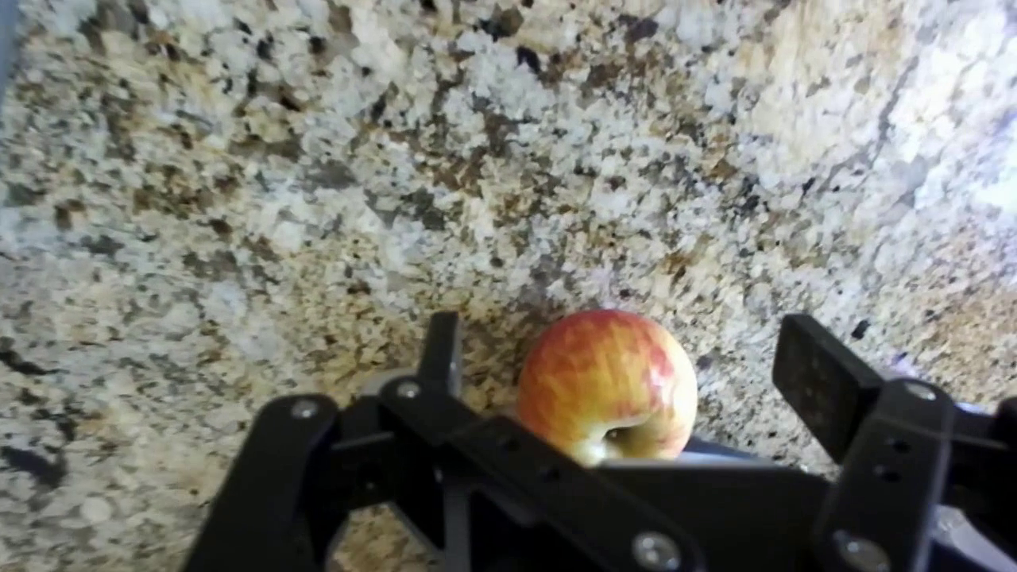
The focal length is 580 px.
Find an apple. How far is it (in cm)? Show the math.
Pixel: (605, 403)
Endpoints: (518, 388), (697, 388)
Size in the image = 697 - 518 = 179 px
Physical size ~ 7.8 cm
Distance from the camera = focal length * physical size / size in the image = 580 * 7.8 / 179 = 25.3 cm
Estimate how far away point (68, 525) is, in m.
0.322
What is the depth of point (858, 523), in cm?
7.3
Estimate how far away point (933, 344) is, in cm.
34.0
